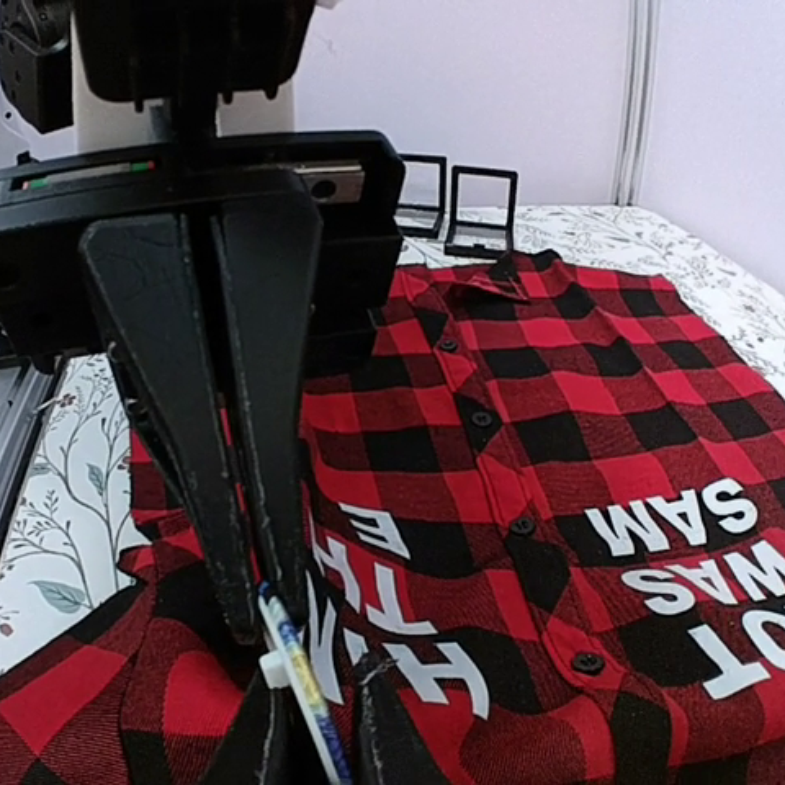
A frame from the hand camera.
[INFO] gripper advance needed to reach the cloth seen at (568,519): 0.14m.
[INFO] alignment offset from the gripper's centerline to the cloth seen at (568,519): Right: 0.13m, then down: 0.08m.
